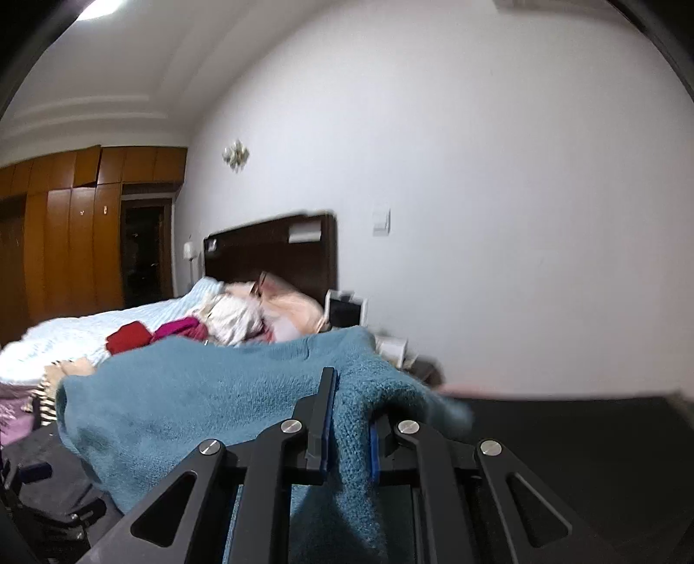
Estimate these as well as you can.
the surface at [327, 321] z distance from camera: 1.098 m.
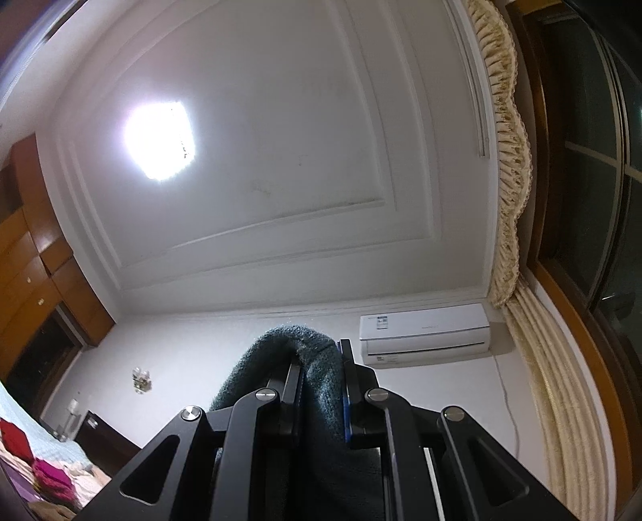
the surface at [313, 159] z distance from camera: 1.575 m.
